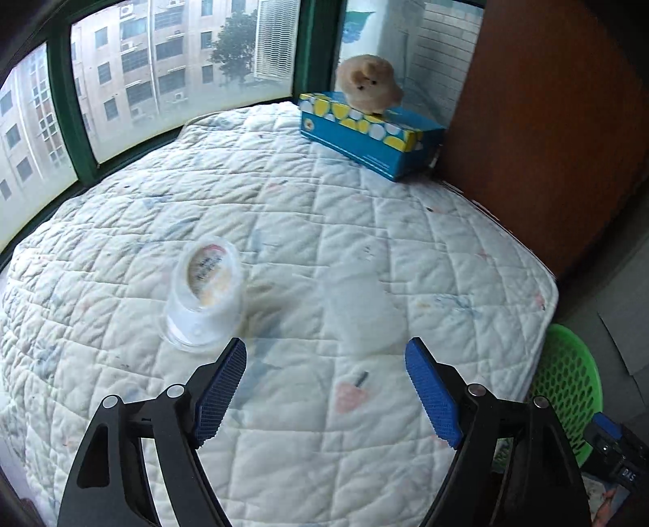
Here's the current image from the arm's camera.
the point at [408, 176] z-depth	14.7 inches
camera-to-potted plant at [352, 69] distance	not found
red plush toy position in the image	red plush toy not visible
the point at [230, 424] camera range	6.2 inches
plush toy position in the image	[367, 81]
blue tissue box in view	yes
